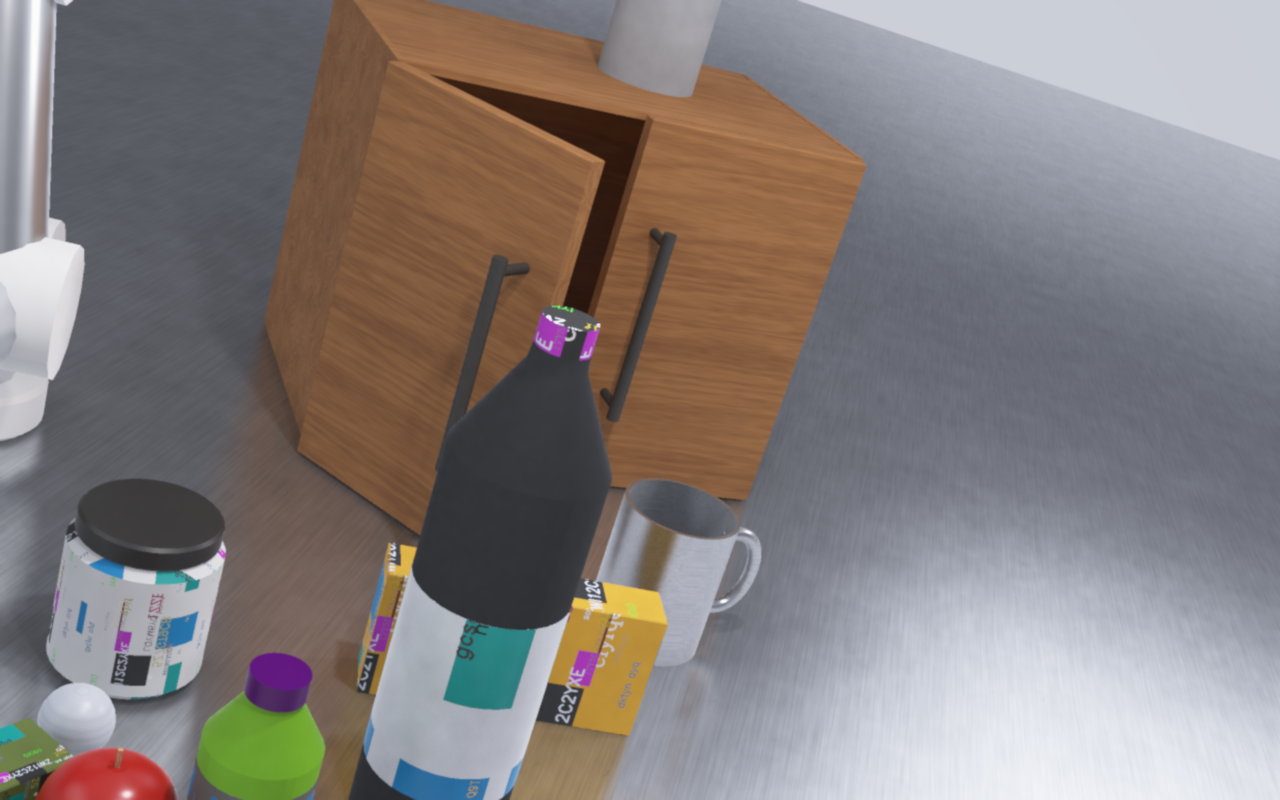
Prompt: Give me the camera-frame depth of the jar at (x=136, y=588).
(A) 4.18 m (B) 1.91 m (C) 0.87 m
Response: (C)

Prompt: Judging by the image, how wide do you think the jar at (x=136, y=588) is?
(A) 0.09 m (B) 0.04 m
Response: (A)

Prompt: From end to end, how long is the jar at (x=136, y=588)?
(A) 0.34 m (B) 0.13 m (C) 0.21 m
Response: (B)

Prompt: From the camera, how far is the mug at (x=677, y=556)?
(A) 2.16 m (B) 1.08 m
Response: (B)

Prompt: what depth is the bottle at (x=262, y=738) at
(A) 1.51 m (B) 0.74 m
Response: (B)

